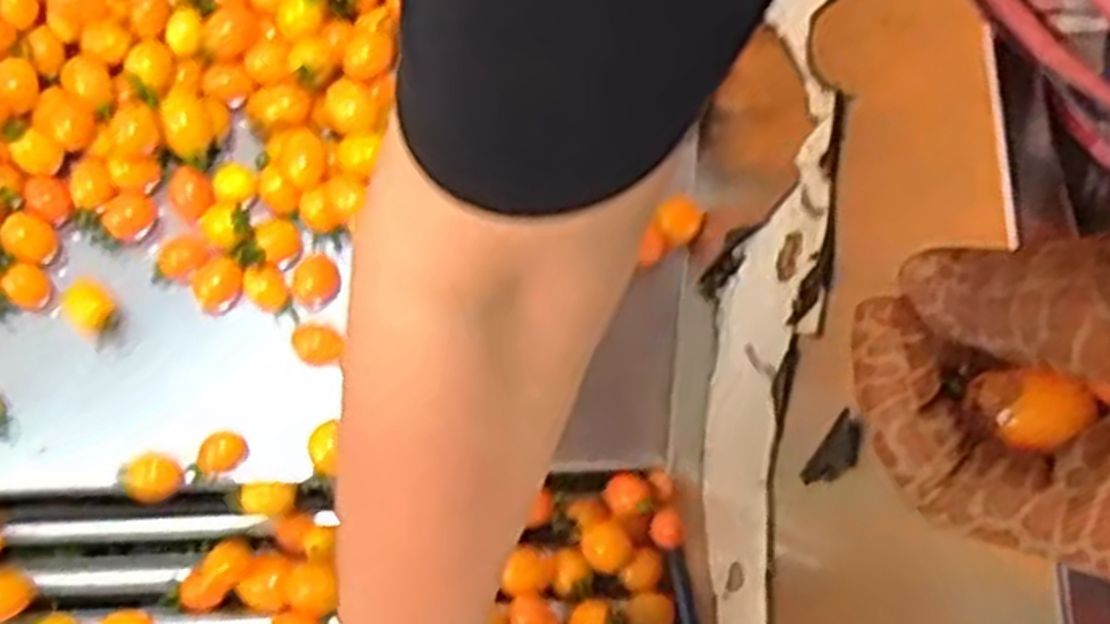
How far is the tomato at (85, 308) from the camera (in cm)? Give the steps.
Edge pixels: (67, 286), (111, 329)
Physical size: about 3.2 cm
Size in the image = sqrt((111 - 67)^2 + (329 - 286)^2) = 62 px
Focal length: about 1080 px
Depth = focal length * physical size / size in the image = 1080 * 3.2 / 62 = 55.7 cm
